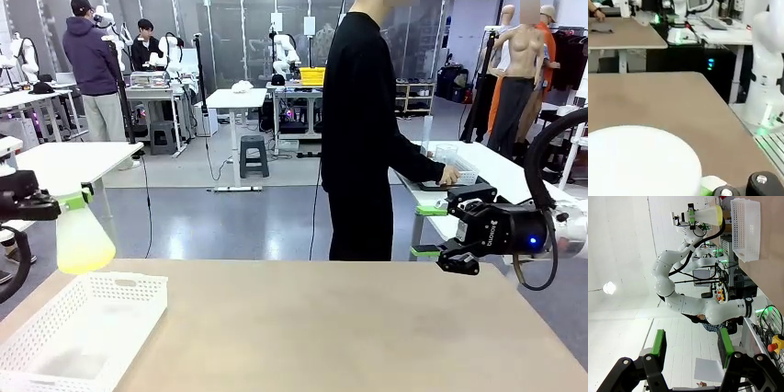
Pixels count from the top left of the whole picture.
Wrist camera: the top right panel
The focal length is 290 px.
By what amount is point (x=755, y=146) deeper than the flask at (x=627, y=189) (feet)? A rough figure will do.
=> 2 feet
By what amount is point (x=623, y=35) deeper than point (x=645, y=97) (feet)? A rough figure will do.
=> 4 feet
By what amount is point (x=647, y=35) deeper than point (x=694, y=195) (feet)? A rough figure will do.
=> 7 feet
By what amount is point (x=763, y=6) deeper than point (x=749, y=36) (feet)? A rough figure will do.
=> 7 feet
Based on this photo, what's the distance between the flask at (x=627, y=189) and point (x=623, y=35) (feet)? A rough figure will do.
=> 7 feet
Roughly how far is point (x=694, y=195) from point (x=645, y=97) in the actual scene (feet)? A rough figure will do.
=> 3 feet
